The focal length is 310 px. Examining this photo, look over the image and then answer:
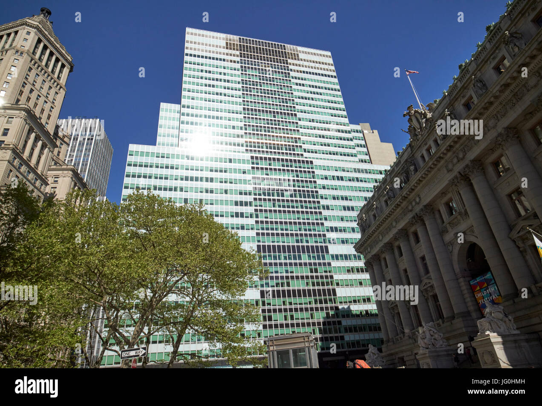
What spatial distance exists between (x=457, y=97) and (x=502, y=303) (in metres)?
23.3

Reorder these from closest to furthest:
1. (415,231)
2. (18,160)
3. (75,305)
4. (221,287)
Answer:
(75,305), (221,287), (415,231), (18,160)

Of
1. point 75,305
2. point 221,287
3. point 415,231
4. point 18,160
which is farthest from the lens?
point 18,160

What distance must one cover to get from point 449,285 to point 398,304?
11448 millimetres

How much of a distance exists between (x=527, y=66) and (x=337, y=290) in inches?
2328

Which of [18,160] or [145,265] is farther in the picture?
[18,160]

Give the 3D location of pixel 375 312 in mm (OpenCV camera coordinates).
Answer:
(24948, 26238, 75342)

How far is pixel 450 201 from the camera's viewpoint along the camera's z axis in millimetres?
39833

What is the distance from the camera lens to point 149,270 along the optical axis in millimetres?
27977

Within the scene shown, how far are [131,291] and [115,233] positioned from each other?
5.77 m

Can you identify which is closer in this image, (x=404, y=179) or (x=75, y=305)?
(x=75, y=305)

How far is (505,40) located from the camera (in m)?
30.5

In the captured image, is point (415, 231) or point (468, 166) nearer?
point (468, 166)

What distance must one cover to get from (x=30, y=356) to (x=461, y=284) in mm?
41743

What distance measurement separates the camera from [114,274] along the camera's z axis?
25766 mm

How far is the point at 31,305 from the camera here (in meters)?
21.2

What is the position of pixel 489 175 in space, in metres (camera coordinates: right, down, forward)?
(23.33, -2.98, 33.62)

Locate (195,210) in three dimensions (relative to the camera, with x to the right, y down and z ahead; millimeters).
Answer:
(-9088, 896, 37842)

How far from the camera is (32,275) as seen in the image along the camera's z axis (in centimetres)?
2295

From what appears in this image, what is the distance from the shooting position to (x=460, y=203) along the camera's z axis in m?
37.0

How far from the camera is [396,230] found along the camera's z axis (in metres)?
48.4

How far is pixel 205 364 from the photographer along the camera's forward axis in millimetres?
30727

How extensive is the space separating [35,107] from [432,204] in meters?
93.2
